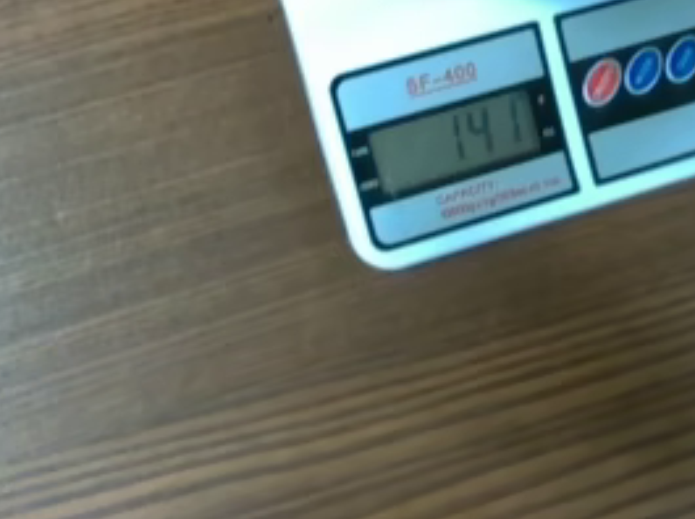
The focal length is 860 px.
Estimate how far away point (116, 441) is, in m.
0.26
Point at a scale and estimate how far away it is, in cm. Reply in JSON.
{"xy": [531, 93], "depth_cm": 26.5}
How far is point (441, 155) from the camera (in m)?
0.26
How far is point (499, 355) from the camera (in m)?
0.28
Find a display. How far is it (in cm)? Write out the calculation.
Location: (478, 134)
Edge pixels: (375, 166), (530, 118)
Span in the image = √((530 - 375)² + (166 - 118)²) = 162 px
Real span ≈ 5.1 cm
Distance = focal length × real span / span in the image = 860 × 5.1 / 162 = 27.1 cm
